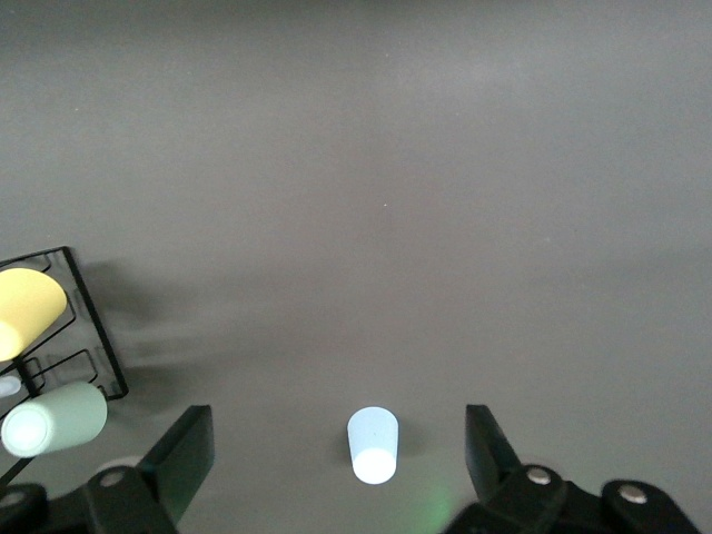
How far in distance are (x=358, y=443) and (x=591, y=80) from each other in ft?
1.75

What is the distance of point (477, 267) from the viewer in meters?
0.57

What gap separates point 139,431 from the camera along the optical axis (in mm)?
636

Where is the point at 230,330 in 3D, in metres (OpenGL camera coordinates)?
(-0.176, -0.086, -0.593)

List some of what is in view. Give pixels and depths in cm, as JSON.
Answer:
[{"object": "blue cup", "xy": [372, 446], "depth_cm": 55.1}]

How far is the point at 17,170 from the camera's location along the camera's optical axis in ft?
1.72

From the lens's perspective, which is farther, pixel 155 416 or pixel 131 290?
pixel 155 416

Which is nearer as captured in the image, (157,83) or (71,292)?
(157,83)

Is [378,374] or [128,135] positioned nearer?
[128,135]

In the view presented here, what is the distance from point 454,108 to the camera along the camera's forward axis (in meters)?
0.51

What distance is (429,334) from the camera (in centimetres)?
59.9

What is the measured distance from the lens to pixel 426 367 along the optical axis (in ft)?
2.02

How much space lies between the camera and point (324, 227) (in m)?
0.55

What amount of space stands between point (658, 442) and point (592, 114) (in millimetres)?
511

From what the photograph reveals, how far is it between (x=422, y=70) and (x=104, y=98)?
1.229ft

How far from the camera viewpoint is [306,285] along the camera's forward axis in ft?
1.89

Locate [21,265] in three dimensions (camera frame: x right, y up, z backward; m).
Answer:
(-0.444, 0.004, -0.561)

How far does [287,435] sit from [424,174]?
0.43 meters
